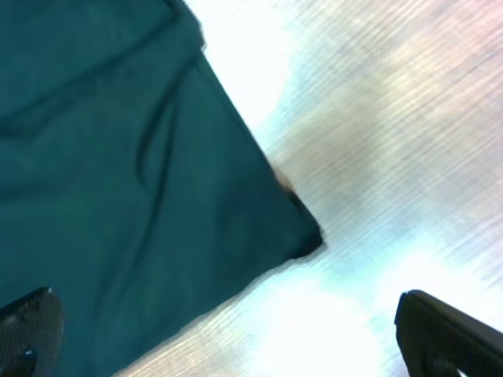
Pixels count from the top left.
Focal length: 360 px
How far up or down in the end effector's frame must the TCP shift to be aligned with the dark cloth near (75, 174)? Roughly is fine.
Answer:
down: 6 cm
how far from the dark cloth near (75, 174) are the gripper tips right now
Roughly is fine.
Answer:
roughly 27 cm
